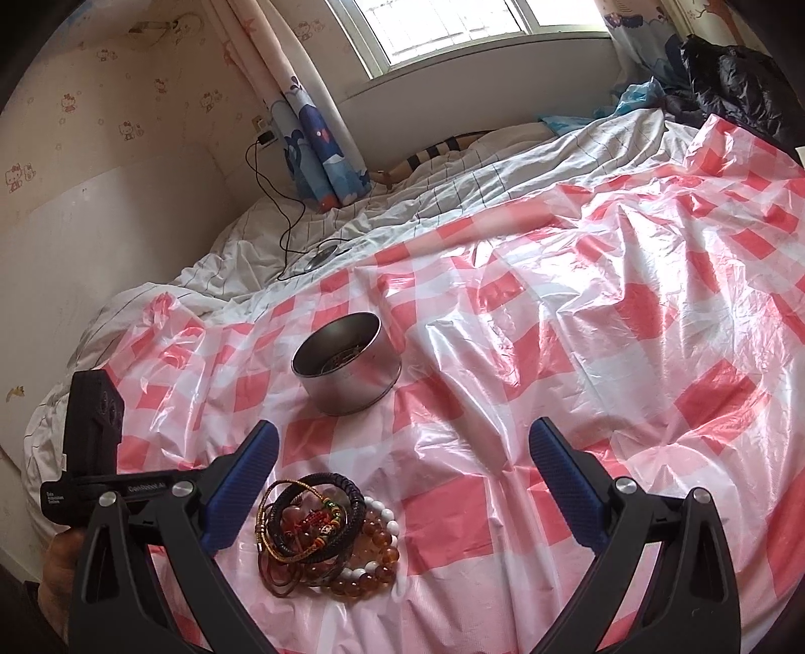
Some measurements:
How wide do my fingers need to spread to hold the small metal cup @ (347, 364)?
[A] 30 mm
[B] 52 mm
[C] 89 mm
[C] 89 mm
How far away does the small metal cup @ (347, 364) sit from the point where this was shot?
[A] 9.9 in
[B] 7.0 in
[A] 9.9 in
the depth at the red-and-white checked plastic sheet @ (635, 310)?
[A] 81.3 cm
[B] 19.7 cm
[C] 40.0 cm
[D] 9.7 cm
[B] 19.7 cm
